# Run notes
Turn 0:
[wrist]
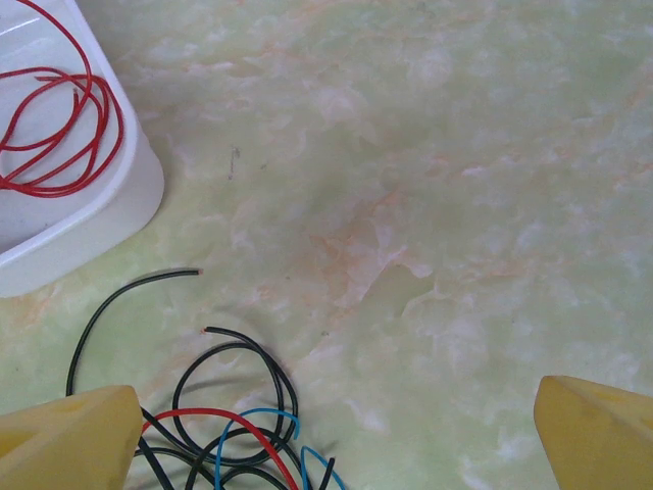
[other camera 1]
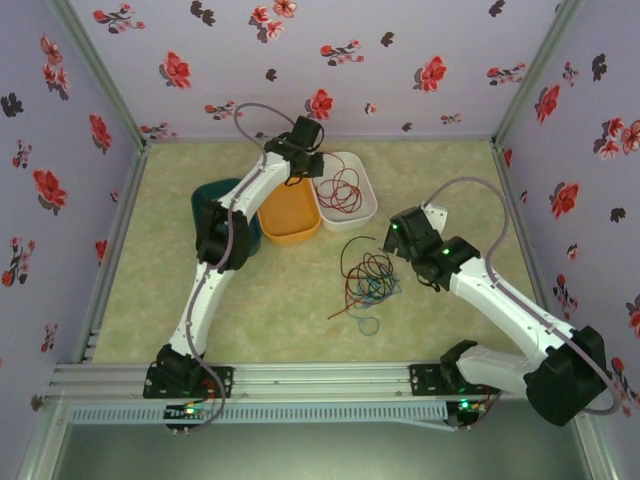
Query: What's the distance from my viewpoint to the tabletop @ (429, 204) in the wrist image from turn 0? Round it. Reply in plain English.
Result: That's 26 cm.
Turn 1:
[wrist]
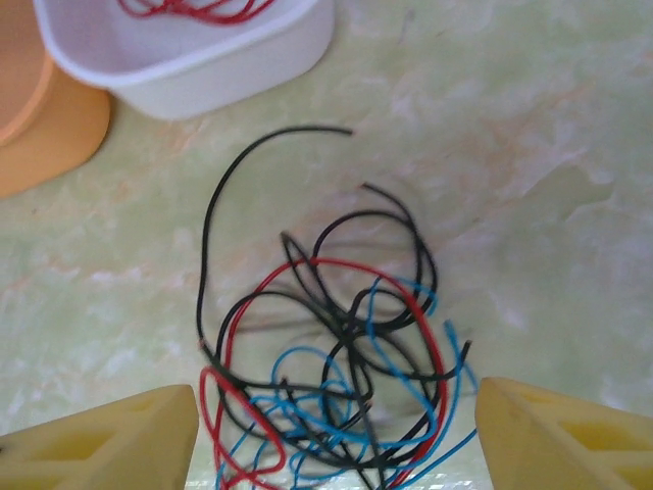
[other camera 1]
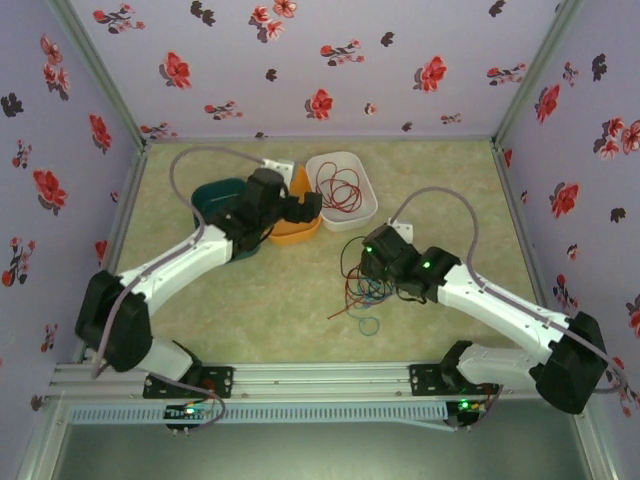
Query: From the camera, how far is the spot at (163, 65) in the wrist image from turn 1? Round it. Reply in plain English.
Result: Maybe 19 cm.
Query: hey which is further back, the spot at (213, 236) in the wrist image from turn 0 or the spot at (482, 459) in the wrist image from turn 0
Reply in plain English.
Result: The spot at (213, 236) in the wrist image from turn 0 is deeper.
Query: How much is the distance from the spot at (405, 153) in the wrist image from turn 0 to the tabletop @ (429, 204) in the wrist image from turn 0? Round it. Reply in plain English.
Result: About 4 cm, straight-line.
